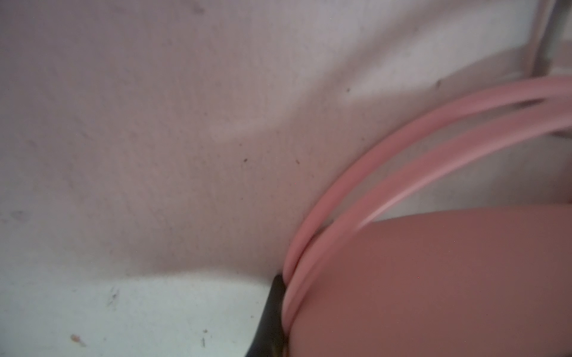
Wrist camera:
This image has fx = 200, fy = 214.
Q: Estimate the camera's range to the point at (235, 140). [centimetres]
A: It's 6 cm away.
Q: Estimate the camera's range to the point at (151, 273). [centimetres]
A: Somewhere near 8 cm.
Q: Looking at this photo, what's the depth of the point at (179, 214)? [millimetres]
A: It's roughly 70 mm from the lens.
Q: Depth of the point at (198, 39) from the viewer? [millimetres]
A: Looks like 48 mm.
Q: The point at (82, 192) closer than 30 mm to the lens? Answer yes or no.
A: no
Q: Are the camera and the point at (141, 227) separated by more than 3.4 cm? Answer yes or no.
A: yes
